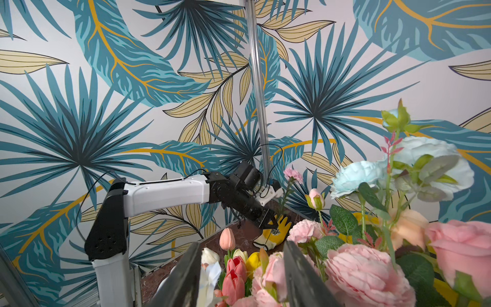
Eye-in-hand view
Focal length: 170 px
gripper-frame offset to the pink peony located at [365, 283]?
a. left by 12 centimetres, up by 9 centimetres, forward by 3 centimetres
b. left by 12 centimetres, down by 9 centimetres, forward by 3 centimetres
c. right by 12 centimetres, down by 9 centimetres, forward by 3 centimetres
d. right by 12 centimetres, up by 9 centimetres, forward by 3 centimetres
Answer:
c.
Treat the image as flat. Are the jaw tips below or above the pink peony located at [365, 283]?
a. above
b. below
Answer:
a.
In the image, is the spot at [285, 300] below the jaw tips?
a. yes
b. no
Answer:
a.
